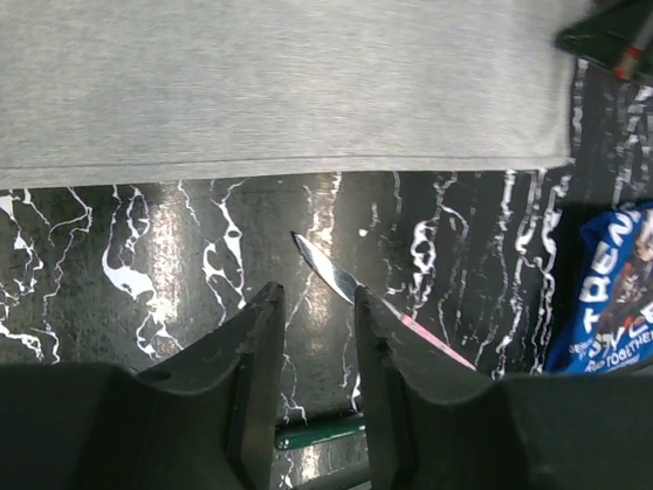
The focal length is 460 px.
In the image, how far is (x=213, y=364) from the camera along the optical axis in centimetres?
8.1

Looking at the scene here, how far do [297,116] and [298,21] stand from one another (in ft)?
0.181

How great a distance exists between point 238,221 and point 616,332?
1.544 ft

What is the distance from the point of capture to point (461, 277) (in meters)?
0.396

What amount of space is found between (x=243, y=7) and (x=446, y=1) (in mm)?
156

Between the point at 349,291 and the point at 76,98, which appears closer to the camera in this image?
the point at 76,98

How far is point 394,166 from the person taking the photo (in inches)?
13.03

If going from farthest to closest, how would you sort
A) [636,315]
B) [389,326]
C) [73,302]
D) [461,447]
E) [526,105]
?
[636,315] > [526,105] > [73,302] > [389,326] > [461,447]

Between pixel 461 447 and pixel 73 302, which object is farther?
pixel 73 302

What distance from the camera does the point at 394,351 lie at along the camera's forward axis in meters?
0.089

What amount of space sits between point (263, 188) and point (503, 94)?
226mm

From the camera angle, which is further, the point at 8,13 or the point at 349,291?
the point at 349,291

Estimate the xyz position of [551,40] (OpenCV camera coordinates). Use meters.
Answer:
(0.197, -0.179, 0.390)

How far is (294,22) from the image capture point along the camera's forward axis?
0.268m

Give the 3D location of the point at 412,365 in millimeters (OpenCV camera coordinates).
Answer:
(15, 22, 82)

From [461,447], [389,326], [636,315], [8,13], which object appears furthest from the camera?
[636,315]

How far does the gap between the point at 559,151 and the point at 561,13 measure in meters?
0.122

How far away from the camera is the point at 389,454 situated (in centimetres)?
6.7

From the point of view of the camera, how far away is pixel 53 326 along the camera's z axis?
238mm

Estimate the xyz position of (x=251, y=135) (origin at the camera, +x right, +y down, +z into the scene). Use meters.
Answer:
(-0.045, -0.066, 0.271)

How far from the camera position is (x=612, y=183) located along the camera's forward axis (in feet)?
1.617

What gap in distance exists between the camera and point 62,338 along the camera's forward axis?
24.2cm
